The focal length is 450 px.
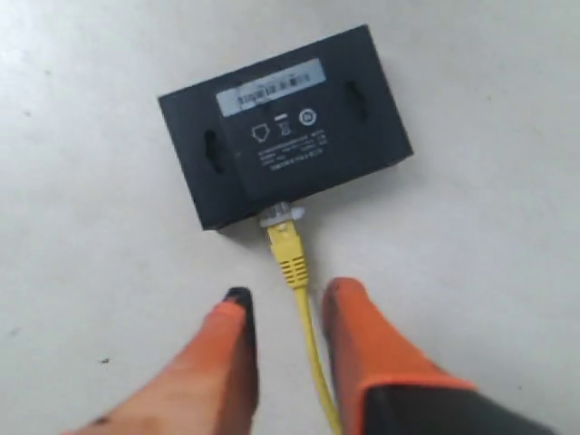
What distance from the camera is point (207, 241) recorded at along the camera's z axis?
0.189 meters

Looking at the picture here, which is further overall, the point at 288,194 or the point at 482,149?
the point at 482,149

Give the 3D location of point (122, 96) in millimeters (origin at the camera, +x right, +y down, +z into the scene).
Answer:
(-71, -44, 193)

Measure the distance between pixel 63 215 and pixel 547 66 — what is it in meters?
0.215

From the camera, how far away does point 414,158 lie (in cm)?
19.0

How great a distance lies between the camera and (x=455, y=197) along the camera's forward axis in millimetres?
189

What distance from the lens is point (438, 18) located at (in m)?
0.194

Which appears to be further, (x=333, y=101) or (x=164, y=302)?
(x=164, y=302)

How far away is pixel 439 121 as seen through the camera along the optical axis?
7.53 inches

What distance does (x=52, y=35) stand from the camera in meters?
0.194

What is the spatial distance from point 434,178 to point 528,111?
0.162 ft

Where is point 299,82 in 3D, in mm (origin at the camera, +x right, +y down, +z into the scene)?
(4, -44, 167)

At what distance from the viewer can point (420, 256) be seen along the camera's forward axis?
7.37 inches

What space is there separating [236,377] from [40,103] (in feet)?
0.547

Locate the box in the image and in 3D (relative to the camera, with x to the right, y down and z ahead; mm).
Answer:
(285, 126), at (-1, -27, 166)

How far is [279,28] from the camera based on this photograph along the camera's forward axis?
19.4cm

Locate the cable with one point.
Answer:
[290, 257]
